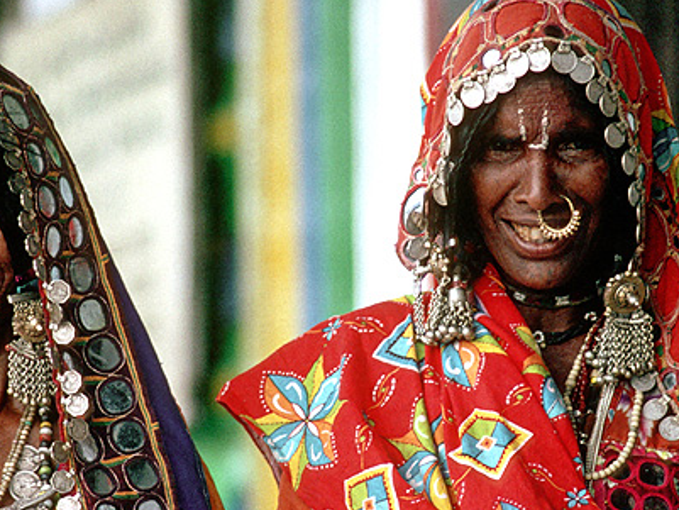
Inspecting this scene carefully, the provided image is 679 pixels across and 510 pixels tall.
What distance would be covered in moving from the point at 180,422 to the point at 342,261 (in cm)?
389

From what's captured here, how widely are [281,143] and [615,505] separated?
460 centimetres

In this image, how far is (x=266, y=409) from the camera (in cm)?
651

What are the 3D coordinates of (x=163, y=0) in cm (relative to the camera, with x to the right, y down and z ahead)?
(-60, -87, 1117)

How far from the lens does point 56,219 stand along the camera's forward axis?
6619mm

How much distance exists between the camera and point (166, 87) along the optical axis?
36.6 ft

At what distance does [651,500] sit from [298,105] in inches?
181

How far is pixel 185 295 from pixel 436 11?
1.51m

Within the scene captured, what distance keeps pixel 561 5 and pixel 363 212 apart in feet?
13.1

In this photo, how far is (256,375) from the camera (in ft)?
21.7

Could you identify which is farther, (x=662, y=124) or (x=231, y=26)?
(x=231, y=26)

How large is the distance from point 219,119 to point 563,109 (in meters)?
4.63

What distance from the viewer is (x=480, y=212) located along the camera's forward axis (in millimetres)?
6697

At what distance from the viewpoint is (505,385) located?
639 centimetres

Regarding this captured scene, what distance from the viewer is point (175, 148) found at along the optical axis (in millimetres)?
11093

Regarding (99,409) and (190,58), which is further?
(190,58)

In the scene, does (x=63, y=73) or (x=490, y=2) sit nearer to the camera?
(x=490, y=2)

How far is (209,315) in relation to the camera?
1105 cm

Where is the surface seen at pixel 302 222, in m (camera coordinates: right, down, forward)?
(-0.12, -0.11, 10.68)

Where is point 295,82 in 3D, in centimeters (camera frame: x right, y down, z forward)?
(-14, -57, 1074)

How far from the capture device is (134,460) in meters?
6.52
